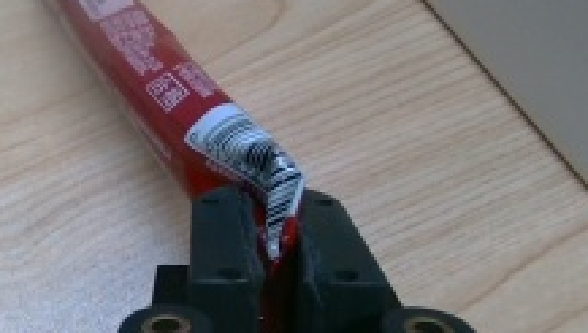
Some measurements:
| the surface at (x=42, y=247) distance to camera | 122 millimeters |
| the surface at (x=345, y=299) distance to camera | 78 millimeters |
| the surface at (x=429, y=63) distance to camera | 166 millimeters |
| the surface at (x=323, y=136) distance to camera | 148 millimeters |
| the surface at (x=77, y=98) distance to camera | 146 millimeters |
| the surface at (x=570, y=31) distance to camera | 138 millimeters |
